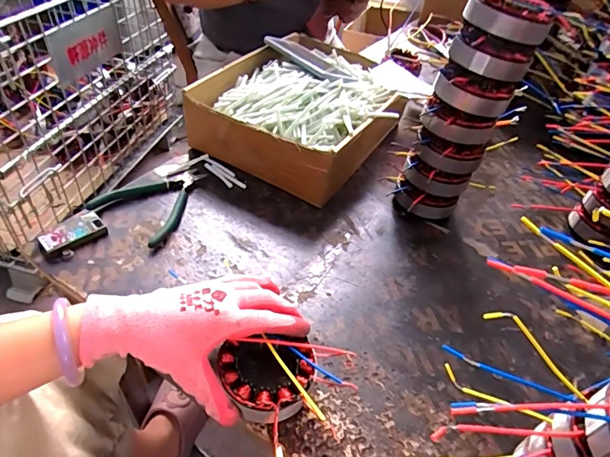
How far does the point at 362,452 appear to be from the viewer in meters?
0.359

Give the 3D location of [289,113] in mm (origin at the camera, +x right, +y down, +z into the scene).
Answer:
(-21, -157, 578)

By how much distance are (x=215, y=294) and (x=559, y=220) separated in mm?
532

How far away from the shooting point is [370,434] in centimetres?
37.1

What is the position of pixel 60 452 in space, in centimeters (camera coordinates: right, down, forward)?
(-21.7, 19.8, 37.5)

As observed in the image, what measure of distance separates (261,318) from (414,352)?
0.176 m

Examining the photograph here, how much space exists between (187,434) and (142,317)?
434 mm

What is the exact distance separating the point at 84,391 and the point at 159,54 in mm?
1163

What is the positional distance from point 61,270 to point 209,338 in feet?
0.733

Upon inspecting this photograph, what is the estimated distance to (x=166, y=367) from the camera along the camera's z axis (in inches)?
13.41

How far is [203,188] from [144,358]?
285 millimetres

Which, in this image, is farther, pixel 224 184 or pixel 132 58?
pixel 132 58

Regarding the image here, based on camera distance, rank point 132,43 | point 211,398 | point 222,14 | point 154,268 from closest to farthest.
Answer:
1. point 211,398
2. point 154,268
3. point 222,14
4. point 132,43

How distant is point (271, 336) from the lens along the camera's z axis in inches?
14.64

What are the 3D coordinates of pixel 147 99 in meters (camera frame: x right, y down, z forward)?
(-0.499, -0.410, 1.345)

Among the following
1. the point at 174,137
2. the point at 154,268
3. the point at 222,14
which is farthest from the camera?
the point at 174,137

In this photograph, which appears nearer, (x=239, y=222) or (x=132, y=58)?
(x=239, y=222)

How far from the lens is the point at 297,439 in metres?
0.361

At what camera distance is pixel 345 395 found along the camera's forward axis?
39.4cm

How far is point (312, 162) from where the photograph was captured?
0.528 meters

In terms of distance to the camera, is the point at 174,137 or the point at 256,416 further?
the point at 174,137

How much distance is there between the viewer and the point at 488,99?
476mm

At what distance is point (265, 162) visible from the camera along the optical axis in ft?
1.865
